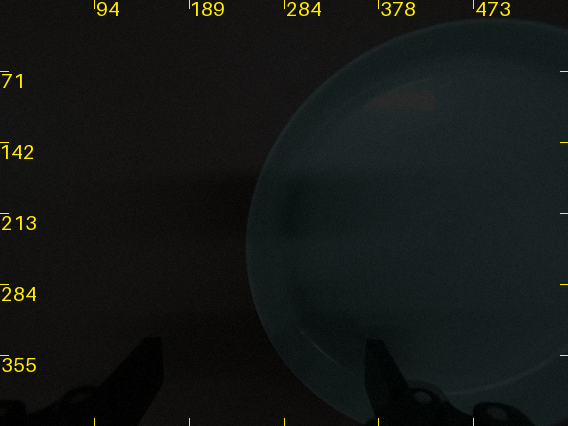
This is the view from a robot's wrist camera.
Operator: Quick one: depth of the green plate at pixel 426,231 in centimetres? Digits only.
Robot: 15.8
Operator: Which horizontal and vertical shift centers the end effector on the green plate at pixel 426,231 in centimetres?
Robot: right: 7.5, then up: 5.6
